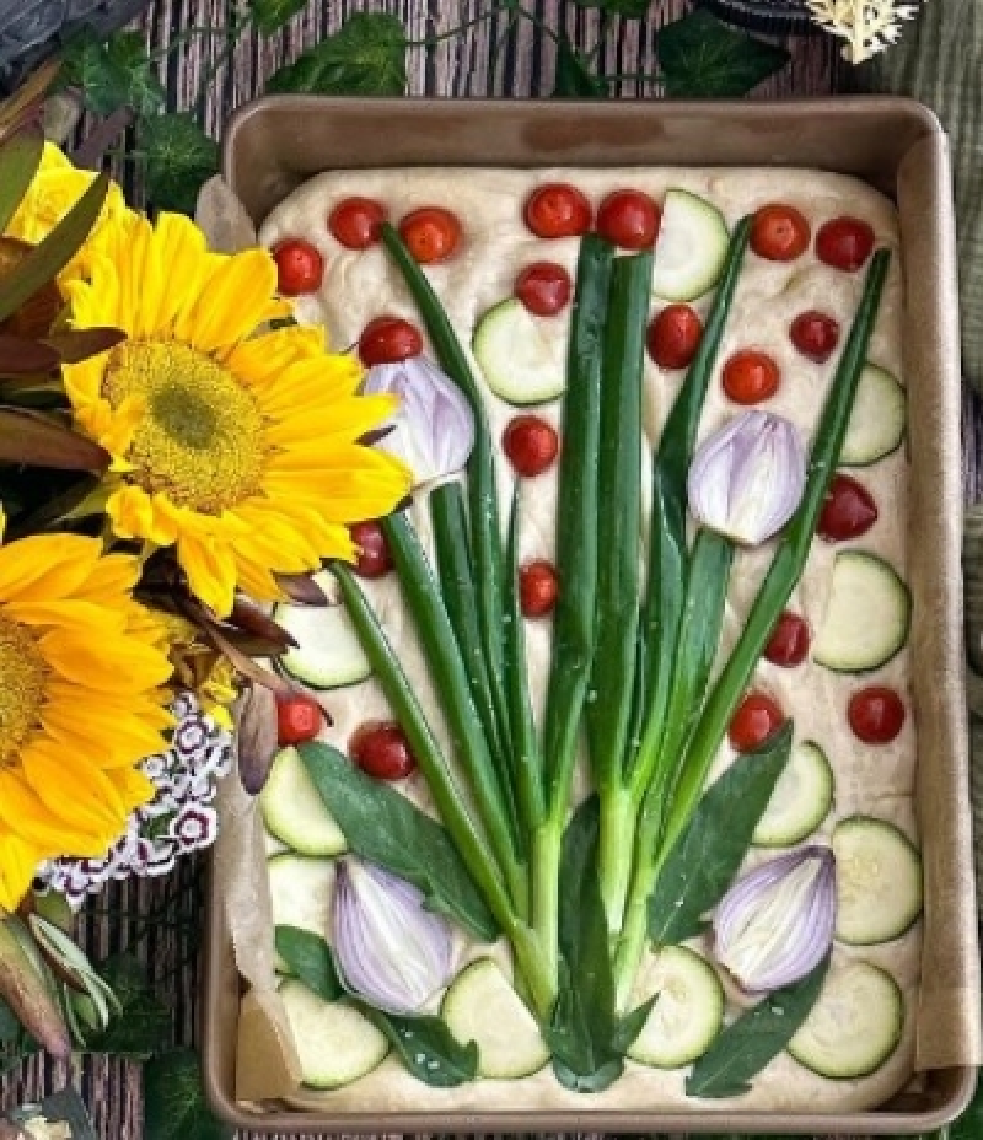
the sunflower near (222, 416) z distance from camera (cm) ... 86.3
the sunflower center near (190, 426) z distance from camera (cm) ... 85.9
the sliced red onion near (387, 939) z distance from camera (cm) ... 106.8
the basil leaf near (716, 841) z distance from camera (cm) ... 108.1
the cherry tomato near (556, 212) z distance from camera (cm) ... 110.8
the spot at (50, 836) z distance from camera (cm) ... 82.9
